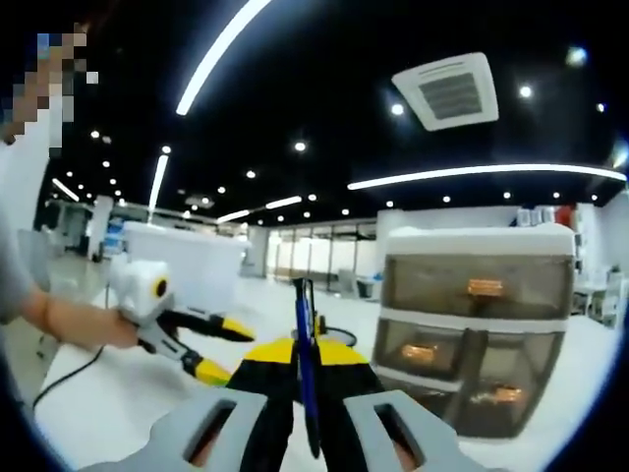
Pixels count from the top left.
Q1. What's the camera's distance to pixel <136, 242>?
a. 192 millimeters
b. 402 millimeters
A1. b

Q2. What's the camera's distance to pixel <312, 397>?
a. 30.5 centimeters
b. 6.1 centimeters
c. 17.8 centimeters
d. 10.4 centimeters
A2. d

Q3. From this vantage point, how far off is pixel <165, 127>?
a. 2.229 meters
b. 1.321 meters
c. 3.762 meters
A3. a

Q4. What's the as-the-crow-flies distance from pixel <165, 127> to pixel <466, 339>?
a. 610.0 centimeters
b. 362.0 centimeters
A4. b

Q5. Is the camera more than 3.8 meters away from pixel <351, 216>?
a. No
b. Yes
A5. b

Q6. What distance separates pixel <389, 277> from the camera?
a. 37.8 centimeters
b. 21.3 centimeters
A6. b

